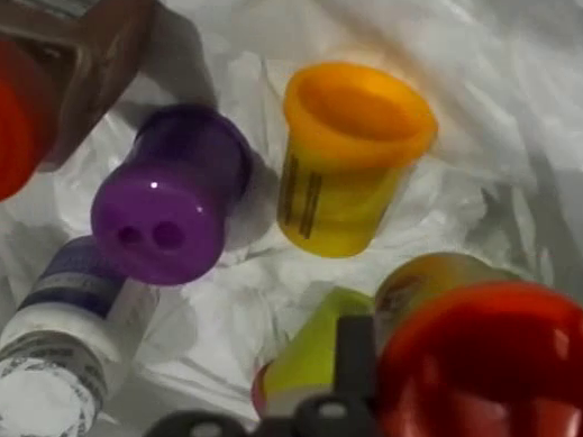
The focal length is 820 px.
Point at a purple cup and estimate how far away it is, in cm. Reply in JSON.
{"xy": [165, 220], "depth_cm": 27.0}
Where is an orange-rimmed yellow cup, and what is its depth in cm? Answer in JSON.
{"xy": [339, 182], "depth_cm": 26.8}
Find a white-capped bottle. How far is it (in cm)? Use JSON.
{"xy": [53, 372], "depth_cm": 27.6}
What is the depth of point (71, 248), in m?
0.328
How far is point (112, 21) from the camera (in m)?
0.242
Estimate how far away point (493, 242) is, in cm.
31.7
